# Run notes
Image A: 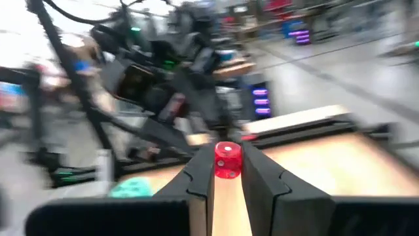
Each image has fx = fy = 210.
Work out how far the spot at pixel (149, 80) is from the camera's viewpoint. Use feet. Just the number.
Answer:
1
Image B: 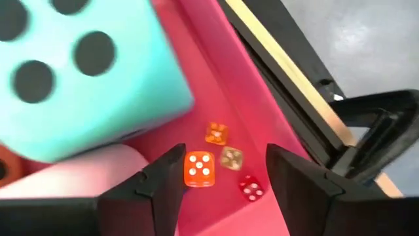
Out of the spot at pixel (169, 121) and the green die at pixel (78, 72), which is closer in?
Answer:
green die at pixel (78, 72)
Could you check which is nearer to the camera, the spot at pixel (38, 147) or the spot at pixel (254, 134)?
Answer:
spot at pixel (38, 147)
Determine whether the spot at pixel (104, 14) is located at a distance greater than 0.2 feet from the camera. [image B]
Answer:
Yep.
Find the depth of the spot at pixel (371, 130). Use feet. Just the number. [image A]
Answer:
2
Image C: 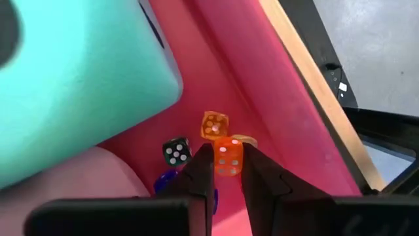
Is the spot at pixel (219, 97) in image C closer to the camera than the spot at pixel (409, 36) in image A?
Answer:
Yep.
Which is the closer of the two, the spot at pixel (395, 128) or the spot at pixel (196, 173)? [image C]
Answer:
spot at pixel (196, 173)
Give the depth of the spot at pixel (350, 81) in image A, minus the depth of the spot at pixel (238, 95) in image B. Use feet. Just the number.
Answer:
9
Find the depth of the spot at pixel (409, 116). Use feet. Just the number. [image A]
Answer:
6
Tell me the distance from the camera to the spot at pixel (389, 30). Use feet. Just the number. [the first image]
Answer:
14
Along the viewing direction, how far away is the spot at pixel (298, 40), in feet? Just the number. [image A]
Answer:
17
